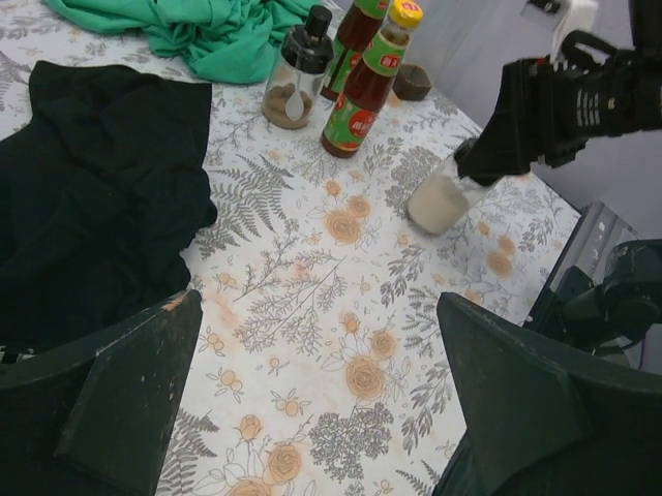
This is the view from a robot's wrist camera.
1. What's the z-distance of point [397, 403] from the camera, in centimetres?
I'd estimate 38.3 cm.
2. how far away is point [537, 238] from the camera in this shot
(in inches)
Point [537, 238] sits about 23.0 in away.
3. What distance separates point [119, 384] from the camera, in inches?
Close to 3.6 in.
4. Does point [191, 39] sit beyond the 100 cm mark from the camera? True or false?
false
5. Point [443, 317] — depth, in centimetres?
Depth: 14.7 cm.
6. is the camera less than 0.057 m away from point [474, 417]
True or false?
false
